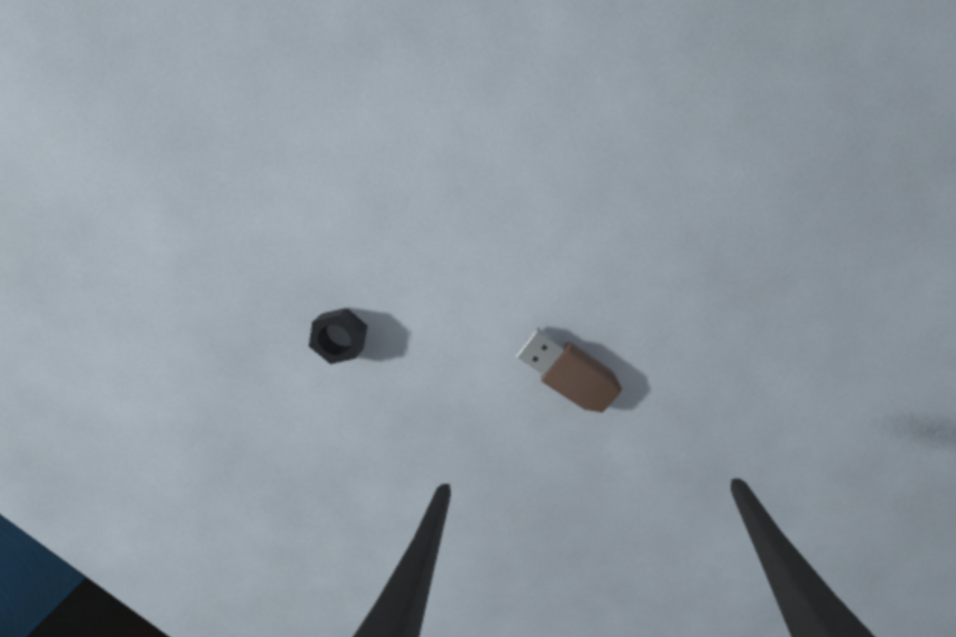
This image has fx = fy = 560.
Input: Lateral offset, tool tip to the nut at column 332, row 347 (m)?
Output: It's 0.084 metres to the left.
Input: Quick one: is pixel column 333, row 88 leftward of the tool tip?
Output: Yes.
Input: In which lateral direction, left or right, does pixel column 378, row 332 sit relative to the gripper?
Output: Confirmed: left.
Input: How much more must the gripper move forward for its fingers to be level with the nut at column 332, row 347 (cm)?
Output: 7.1 centimetres along the approach axis.
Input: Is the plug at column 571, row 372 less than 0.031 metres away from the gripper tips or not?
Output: No.
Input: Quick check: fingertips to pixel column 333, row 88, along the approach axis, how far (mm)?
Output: Roughly 76 millimetres.
